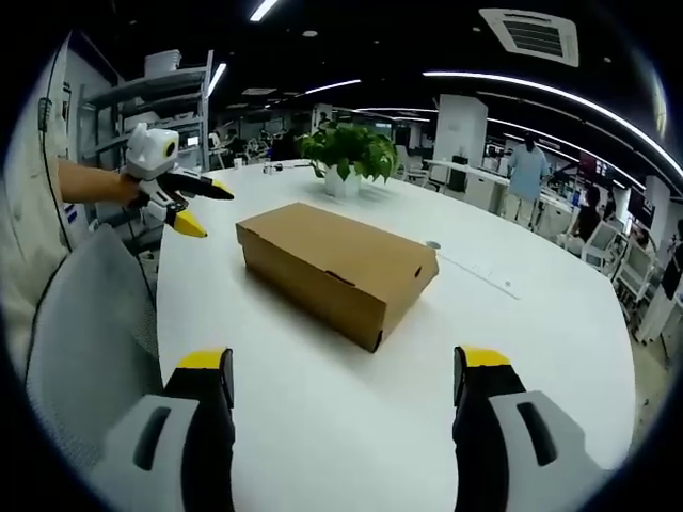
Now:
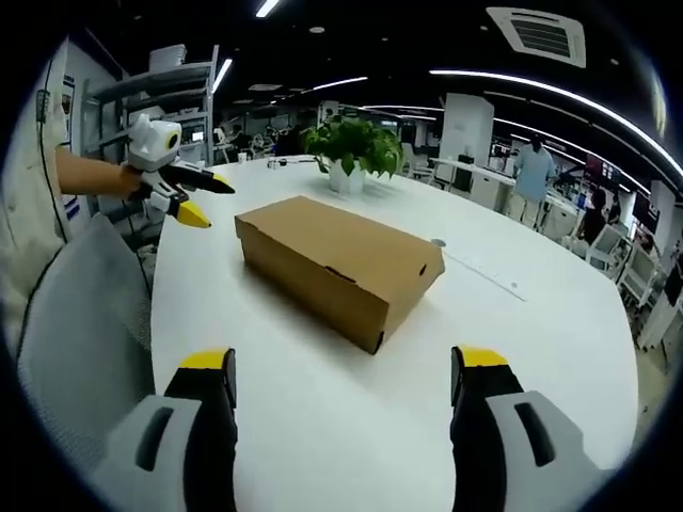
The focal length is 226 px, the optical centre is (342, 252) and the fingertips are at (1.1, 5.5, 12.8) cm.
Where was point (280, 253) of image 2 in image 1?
[280, 258]
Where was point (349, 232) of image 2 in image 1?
[347, 237]
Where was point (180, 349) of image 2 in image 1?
[181, 351]
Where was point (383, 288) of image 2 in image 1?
[380, 290]
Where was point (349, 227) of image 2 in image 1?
[347, 233]
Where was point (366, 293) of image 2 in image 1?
[366, 295]
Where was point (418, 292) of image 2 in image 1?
[414, 293]
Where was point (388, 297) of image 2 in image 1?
[386, 297]
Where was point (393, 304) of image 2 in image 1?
[390, 305]
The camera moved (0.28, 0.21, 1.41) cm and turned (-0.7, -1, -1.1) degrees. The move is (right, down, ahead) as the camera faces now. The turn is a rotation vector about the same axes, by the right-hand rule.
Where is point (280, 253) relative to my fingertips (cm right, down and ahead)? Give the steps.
In image 1: (280, 258)
Lens distortion: small
Without the rotation = (280, 258) rotated by (0.7, 1, 1.1) degrees = (284, 254)
Parallax in x = 284 - 280 = 4 px, too small to triangulate
Depth by eye: about 29.1 cm
Right of the camera: about -8.3 cm
Down from the camera: about 0.2 cm
From the fingertips = (right, down, depth) - fingertips = (-8.3, 0.2, 29.1) - (1.1, 5.5, 12.8) = (-9.4, -5.3, 16.3) cm
If I closed now, would that point be between the fingertips? no
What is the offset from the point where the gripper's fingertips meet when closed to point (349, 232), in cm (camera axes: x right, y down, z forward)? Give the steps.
In image 1: (347, 237)
Lens distortion: small
Without the rotation = (347, 237) rotated by (0.7, 1, 1.1) degrees = (351, 234)
Parallax in x = 351 - 349 = 2 px, too small to triangulate
Depth by eye: about 31.7 cm
Right of the camera = (x - centre x) * depth / focal length = (349 - 342) * 31.7 / 226 = 1.0 cm
Down from the camera = (y - centre y) * depth / focal length = (232 - 252) * 31.7 / 226 = -2.8 cm
From the fingertips = (right, down, depth) - fingertips = (1.0, -2.8, 31.7) - (1.1, 5.5, 12.8) = (-0.1, -8.3, 18.9) cm
If I closed now, would that point be between the fingertips? no
